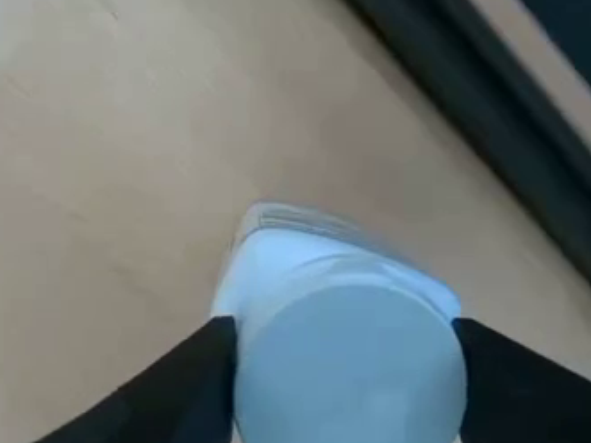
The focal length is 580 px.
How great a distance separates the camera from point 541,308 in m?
0.180

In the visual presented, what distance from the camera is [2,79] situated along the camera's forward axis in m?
0.158

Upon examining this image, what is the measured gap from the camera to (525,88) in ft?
0.493

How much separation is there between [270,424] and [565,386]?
44 millimetres

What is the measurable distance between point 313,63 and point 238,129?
0.028 meters

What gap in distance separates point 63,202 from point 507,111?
12.4cm

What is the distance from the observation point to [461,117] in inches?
6.17

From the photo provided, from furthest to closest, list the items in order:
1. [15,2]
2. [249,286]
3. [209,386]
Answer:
[15,2] > [249,286] > [209,386]

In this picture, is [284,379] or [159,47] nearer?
[284,379]

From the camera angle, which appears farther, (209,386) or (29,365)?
(29,365)

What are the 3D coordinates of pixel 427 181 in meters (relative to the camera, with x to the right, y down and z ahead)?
(0.039, -0.012, 0.171)

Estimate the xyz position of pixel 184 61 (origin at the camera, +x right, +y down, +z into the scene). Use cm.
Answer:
(-3.1, -4.4, 16.1)

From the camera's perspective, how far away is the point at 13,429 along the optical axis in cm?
17.4

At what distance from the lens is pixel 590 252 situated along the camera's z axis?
163 mm

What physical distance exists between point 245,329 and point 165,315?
0.081 metres

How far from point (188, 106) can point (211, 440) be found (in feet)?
0.340

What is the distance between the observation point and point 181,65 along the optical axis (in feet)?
0.527

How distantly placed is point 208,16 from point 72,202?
64 millimetres

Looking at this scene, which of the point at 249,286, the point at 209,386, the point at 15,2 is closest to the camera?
the point at 209,386

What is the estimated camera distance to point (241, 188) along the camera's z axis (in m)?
0.167

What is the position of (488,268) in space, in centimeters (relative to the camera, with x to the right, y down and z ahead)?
(5.9, 1.5, 17.7)

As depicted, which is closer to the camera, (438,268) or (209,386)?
(209,386)

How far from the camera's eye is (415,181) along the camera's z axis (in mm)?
171
